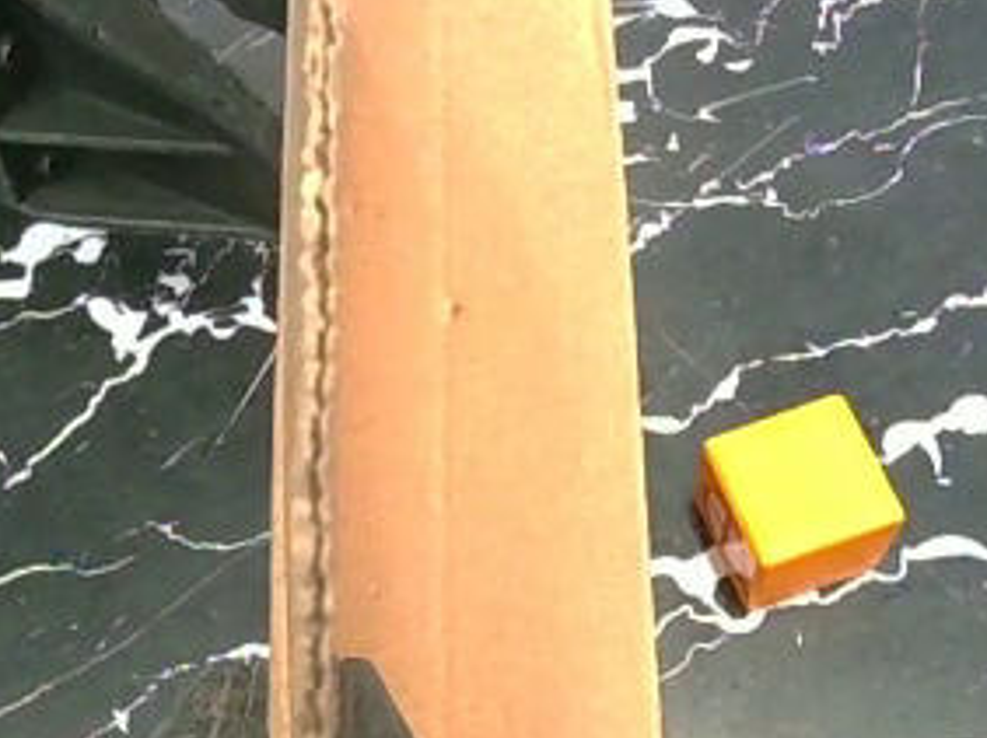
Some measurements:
breadth of the small orange block = 35 mm
